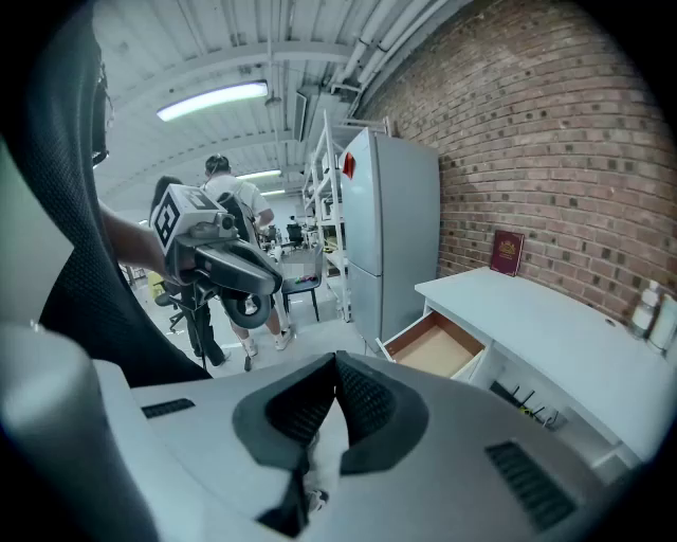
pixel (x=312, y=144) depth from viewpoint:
239.7 centimeters
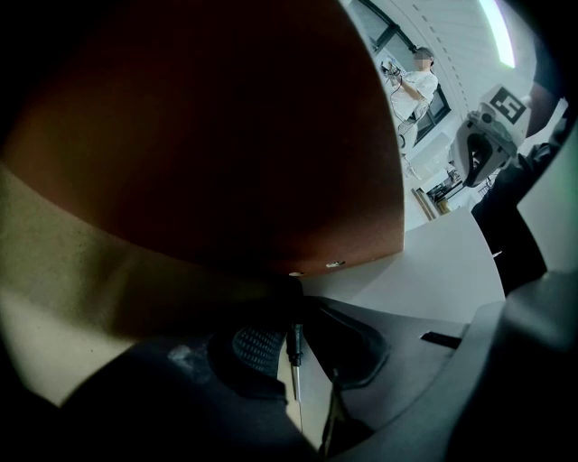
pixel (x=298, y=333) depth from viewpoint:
9.6 centimeters
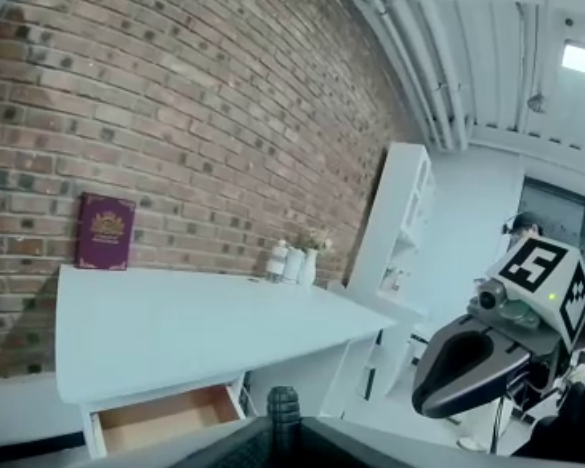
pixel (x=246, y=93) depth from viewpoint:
94.2 centimeters
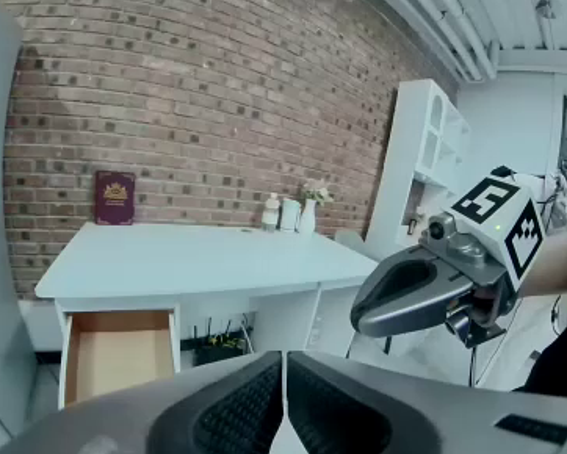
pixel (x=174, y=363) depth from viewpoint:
51.6 centimeters
